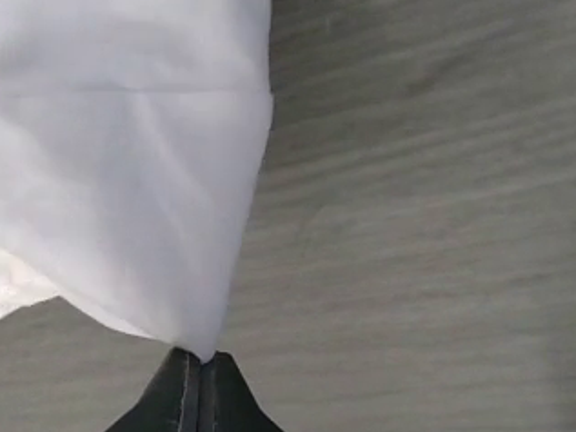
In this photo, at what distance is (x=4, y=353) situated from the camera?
0.247 metres

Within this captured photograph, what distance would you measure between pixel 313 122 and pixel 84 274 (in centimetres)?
6.6

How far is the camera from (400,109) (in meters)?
0.170

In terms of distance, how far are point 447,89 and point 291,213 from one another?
0.051 metres

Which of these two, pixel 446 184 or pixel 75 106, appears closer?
pixel 75 106

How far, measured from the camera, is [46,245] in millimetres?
158

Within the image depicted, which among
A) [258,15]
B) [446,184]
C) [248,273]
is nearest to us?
[258,15]

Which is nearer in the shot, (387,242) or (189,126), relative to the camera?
(189,126)

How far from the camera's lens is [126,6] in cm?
15.2

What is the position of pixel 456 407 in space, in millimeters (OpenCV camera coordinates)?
(51, 58, 217)

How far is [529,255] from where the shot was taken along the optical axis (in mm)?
185

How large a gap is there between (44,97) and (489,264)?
0.384 ft

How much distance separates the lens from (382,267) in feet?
0.640

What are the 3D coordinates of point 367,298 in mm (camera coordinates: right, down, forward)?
(22, 23, 202)

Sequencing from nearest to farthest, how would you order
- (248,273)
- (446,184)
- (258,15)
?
(258,15) → (446,184) → (248,273)

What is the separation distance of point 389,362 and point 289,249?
4.8cm

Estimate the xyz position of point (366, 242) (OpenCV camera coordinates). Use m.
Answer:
(0.020, 0.007, 0.192)

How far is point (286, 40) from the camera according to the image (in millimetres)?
167

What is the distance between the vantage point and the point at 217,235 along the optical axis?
15.2 centimetres

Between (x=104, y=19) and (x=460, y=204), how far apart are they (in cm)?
9.5

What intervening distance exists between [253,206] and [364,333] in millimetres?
51

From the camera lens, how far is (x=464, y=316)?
0.651 feet

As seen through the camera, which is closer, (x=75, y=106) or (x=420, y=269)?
(x=75, y=106)
